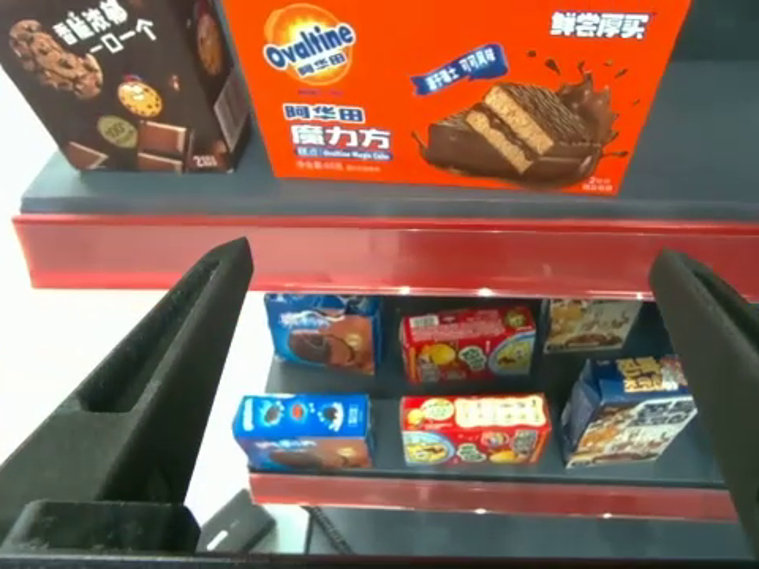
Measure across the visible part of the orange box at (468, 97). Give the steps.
Physical span ≈ 15.7 cm
Edges: (252, 97), (653, 97)
Span in pixels = 653 - 252 = 401 px
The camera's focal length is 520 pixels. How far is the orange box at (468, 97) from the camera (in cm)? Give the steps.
Distance from the camera = focal length · physical span / span in pixels = 520 · 15.7 / 401 = 20.4 cm
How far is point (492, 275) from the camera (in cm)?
23.5
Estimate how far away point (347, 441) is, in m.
0.47
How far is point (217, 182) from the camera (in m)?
0.24
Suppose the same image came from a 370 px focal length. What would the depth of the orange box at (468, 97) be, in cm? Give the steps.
Distance from the camera = focal length · physical span / span in pixels = 370 · 15.7 / 401 = 14.5 cm
